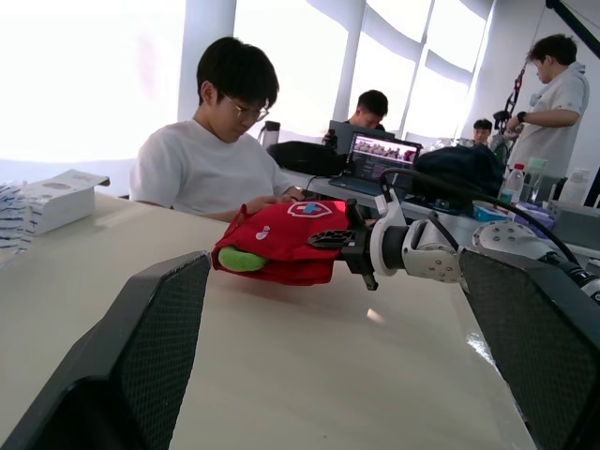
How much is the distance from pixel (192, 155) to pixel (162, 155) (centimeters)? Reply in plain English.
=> It's about 7.8 centimeters.
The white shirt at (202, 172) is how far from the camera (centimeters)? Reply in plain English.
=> Close to 97.3 centimeters.
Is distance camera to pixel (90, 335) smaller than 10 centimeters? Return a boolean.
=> true
